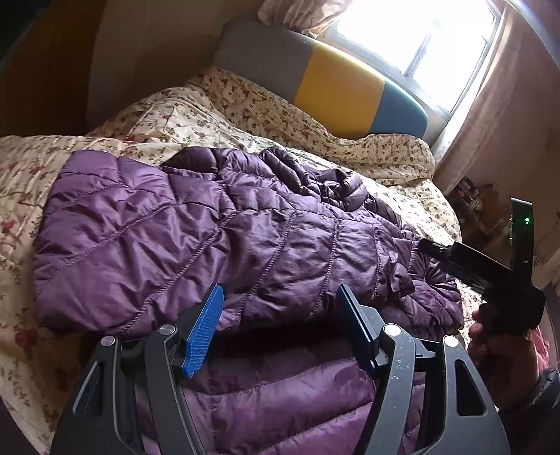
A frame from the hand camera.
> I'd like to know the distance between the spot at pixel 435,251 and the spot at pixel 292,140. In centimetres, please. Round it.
75
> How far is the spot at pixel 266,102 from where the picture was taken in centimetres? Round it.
72
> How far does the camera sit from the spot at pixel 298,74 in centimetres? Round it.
69
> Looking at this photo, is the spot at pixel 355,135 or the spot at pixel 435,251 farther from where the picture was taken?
spot at pixel 355,135
